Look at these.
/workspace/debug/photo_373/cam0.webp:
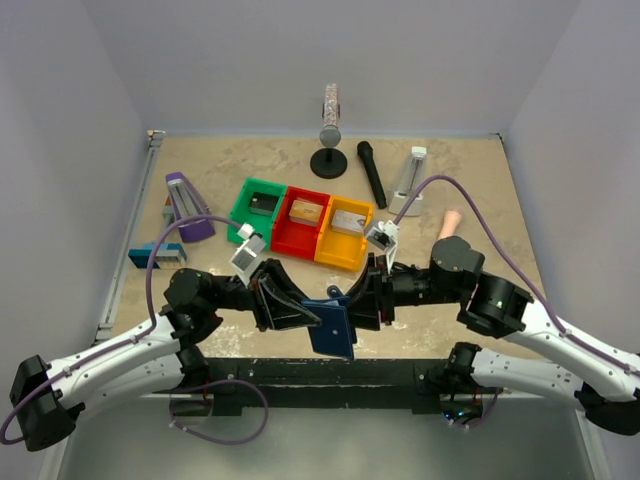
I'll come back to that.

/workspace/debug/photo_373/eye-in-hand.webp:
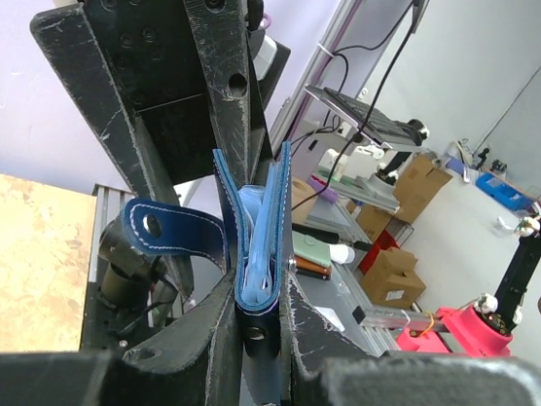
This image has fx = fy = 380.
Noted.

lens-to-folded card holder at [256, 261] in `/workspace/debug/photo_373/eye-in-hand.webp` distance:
11.4 cm.
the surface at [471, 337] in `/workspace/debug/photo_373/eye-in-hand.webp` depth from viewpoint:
81.7 cm.
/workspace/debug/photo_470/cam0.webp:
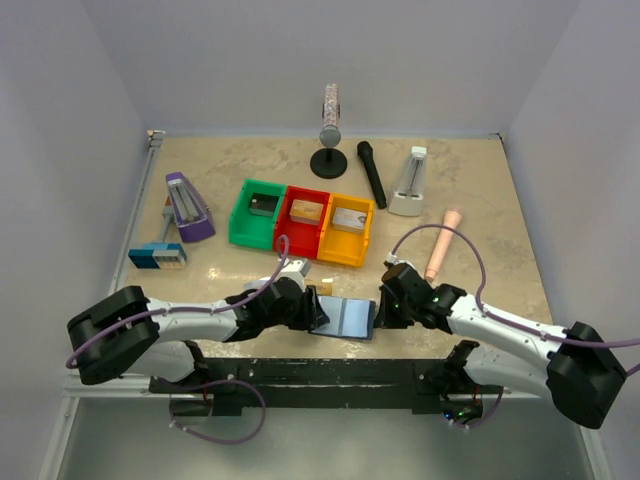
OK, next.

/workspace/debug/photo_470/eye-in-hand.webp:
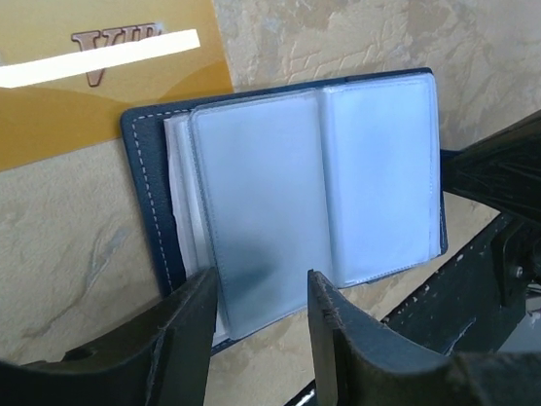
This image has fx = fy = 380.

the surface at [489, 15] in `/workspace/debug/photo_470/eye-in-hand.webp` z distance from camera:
24.7 cm.
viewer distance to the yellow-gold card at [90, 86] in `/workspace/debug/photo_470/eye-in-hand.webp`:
12.0 cm.
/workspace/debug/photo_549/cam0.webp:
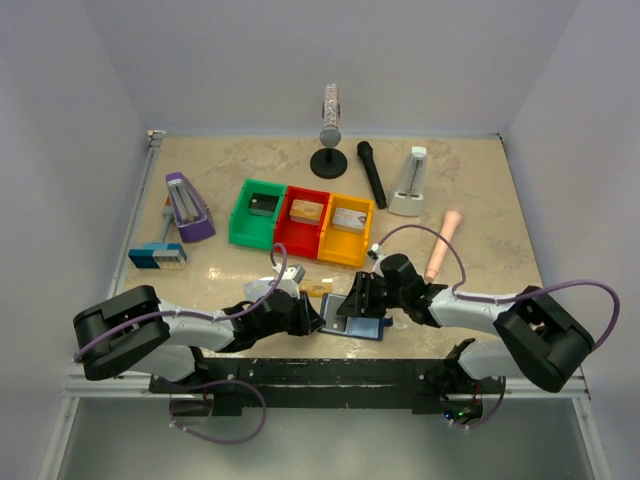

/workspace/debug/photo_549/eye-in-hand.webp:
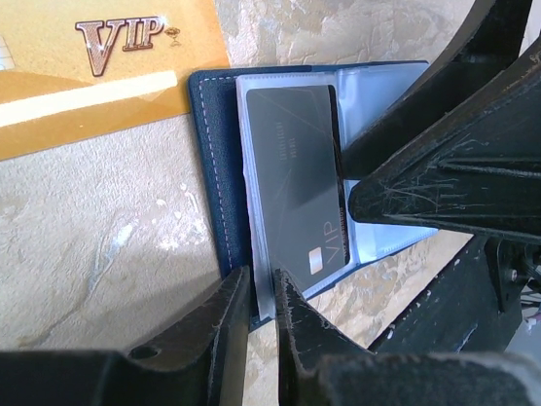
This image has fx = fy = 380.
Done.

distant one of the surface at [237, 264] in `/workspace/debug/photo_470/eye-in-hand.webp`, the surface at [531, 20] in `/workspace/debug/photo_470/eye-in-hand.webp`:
The surface at [531, 20] in `/workspace/debug/photo_470/eye-in-hand.webp`.
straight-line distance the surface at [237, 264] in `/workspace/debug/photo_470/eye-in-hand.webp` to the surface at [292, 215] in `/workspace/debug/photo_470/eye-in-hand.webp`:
3.1 cm.
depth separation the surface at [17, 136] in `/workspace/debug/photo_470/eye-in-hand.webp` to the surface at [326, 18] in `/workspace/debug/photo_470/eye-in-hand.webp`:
5.9 cm.
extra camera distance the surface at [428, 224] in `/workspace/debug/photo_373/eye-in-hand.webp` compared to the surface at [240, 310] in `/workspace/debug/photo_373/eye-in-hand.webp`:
273.4 cm.
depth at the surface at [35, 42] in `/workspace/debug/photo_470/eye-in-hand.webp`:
11.0 cm.
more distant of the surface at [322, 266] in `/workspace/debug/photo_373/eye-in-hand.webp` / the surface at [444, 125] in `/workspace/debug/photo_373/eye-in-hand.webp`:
The surface at [444, 125] in `/workspace/debug/photo_373/eye-in-hand.webp`.
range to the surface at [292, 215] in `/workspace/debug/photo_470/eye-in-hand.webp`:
16.1 cm.
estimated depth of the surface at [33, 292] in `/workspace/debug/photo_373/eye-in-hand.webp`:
49.1 cm.
